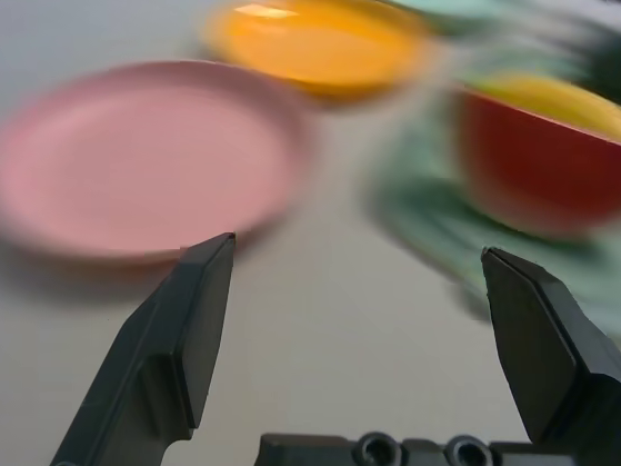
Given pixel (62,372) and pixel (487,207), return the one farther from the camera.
Pixel (487,207).

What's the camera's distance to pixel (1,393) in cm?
About 18.1 cm.

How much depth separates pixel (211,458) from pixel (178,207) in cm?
About 8.3 cm.

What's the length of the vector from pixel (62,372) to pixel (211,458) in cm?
About 7.6 cm.

